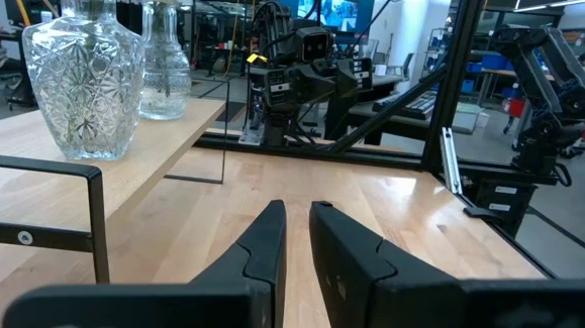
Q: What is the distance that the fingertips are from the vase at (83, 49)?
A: 18.5 cm.
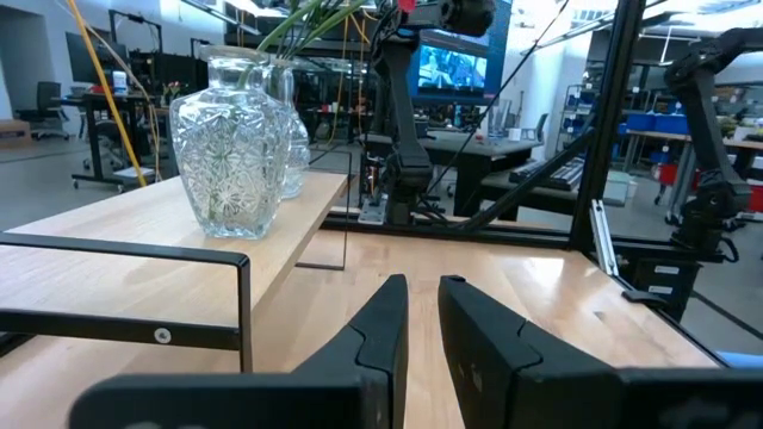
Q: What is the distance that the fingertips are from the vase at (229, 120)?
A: 19.1 cm.
